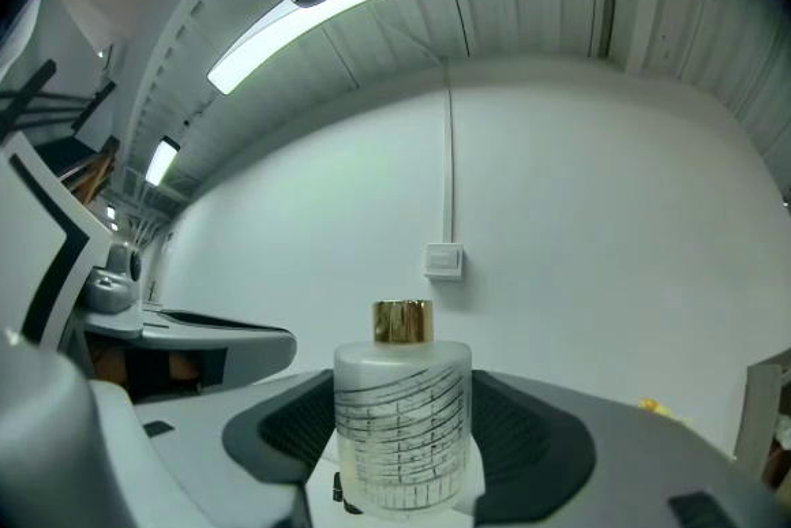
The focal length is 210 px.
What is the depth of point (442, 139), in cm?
67.3
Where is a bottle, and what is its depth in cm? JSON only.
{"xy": [403, 423], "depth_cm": 6.4}
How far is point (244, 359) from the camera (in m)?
0.090
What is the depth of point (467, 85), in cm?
74.8
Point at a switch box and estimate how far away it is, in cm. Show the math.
Position in the image: (439, 259)
Edge pixels: (426, 261), (463, 261)
Apparent span = 463 − 426 = 37 px
Real span ≈ 8.8 cm
Depth = focal length × real span ÷ apparent span = 210 × 8.8 ÷ 37 = 49.9 cm
